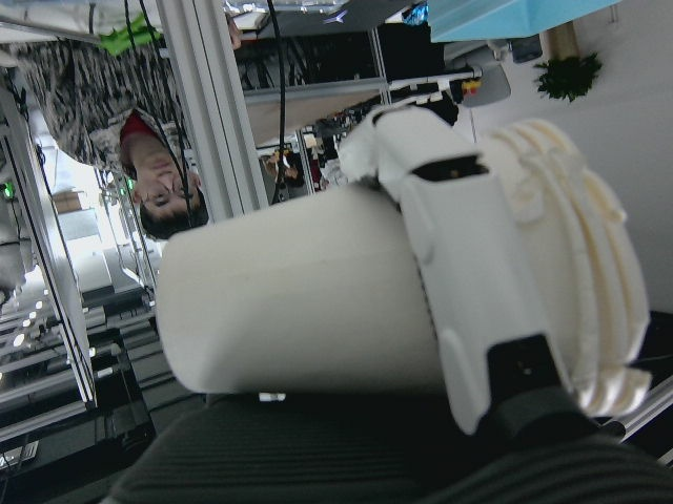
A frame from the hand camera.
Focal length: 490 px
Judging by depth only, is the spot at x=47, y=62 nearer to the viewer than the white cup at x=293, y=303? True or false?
False.
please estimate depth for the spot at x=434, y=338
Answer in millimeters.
It's roughly 108mm from the lens.
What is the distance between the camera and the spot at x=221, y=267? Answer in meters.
That's 0.136m.
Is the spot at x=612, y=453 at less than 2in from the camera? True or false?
False.
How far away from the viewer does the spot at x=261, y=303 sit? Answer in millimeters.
126mm.
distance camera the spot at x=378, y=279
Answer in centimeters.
The camera is 11.4cm from the spot at x=378, y=279.
